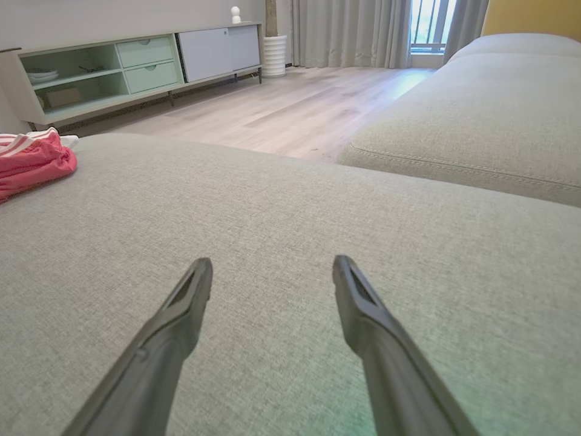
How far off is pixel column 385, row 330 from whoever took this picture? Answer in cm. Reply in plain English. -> From the viewpoint of this photo, pixel column 385, row 330 is 7.4 centimeters away.
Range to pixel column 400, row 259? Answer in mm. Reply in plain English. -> The depth of pixel column 400, row 259 is 170 millimeters.
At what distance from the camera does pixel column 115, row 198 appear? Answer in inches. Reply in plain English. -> The distance between the lens and pixel column 115, row 198 is 9.9 inches.
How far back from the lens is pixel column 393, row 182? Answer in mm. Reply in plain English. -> The distance between the lens and pixel column 393, row 182 is 278 millimeters.
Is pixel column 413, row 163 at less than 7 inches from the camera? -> Nope.
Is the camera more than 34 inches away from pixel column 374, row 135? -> Nope.
